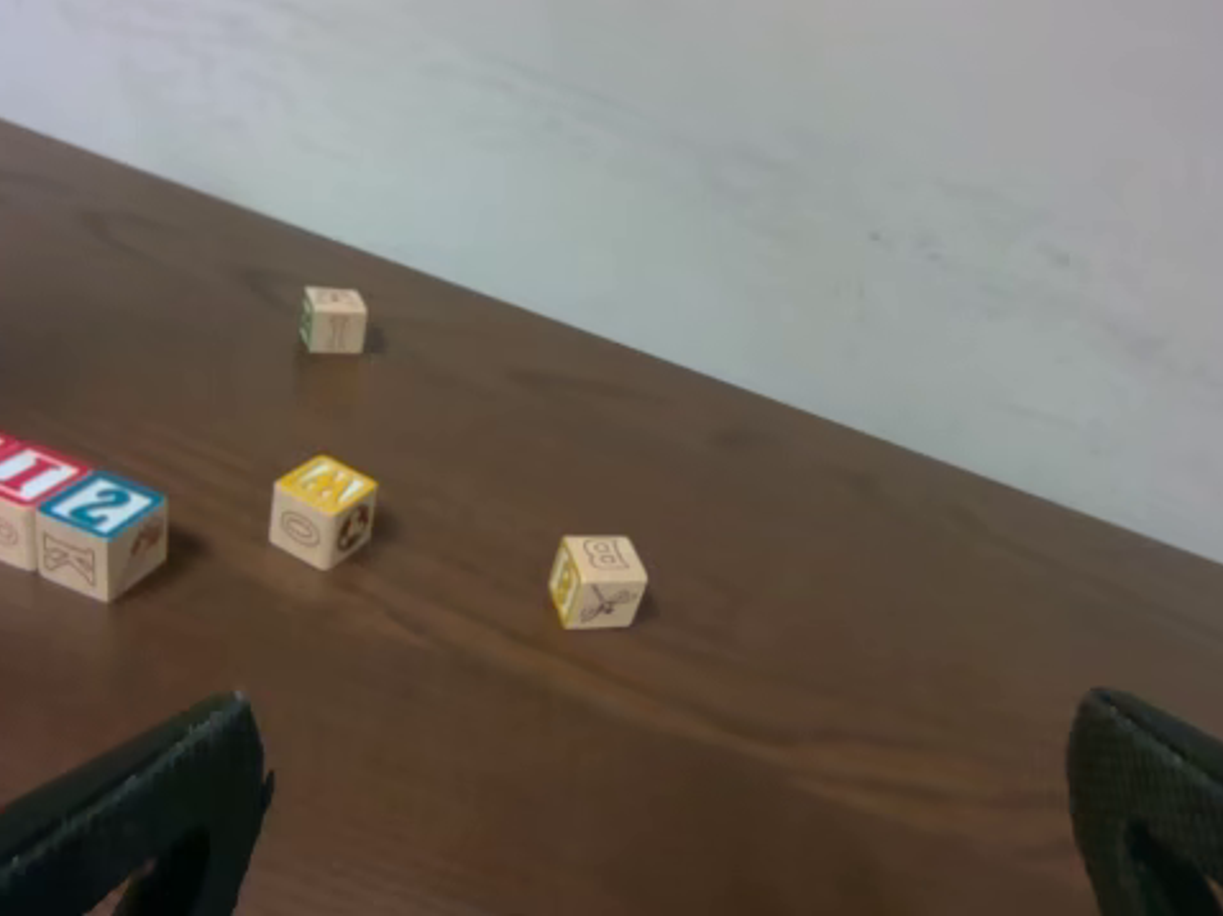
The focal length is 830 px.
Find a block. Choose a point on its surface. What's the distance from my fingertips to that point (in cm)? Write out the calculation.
Where the fingertips would meet: at (650, 757), depth ≈ 9.5 cm
Block: at (321, 520), depth ≈ 33.0 cm
Forward = object depth − fingertip depth = 33.0 − 9.5 = 23.5 cm
Right of the fingertips ≈ -13.2 cm
Down from the fingertips ≈ -0.7 cm
Total distance = √(forward² + right² + down²) = √(23.5² + (-13.2)² + (-0.7)²) = 27.0 cm
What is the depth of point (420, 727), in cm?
29.2
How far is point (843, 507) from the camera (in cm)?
52.5
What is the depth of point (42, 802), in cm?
7.0
